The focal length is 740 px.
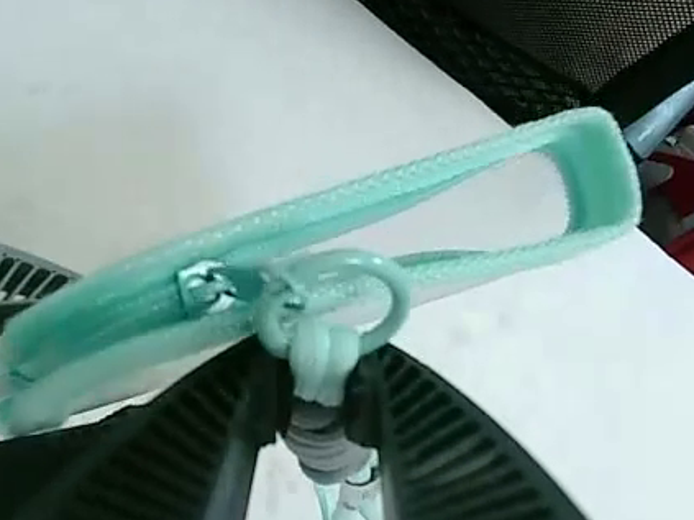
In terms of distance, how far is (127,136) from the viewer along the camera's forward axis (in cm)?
35.9

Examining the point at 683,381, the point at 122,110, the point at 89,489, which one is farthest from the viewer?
the point at 683,381

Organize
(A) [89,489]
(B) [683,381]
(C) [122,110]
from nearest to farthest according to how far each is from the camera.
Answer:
(A) [89,489], (C) [122,110], (B) [683,381]

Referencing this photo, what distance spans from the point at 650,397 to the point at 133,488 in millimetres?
463

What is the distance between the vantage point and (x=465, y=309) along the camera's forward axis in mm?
448

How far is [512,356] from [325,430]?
33.5 centimetres

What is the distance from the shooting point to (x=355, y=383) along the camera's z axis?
125mm

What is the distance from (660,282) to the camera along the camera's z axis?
534 millimetres

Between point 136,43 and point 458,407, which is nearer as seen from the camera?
point 458,407

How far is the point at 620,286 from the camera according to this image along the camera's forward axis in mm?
520

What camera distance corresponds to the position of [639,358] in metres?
0.502

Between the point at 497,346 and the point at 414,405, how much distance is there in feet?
1.139

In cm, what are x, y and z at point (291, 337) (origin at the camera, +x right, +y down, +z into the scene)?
(-1.0, 1.3, 12.8)

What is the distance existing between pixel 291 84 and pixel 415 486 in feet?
1.145

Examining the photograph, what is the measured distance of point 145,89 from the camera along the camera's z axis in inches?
14.79

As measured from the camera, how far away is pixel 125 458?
100mm

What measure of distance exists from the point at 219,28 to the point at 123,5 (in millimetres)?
52

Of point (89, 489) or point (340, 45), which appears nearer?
point (89, 489)

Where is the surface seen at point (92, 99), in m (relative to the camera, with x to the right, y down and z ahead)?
(-0.124, -0.079, 0.360)

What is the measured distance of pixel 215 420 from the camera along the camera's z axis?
110mm

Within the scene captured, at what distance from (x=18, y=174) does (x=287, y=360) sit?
0.809ft

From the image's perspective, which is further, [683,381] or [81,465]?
[683,381]

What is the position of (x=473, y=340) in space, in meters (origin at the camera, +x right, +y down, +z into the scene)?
(0.075, 0.048, 0.441)
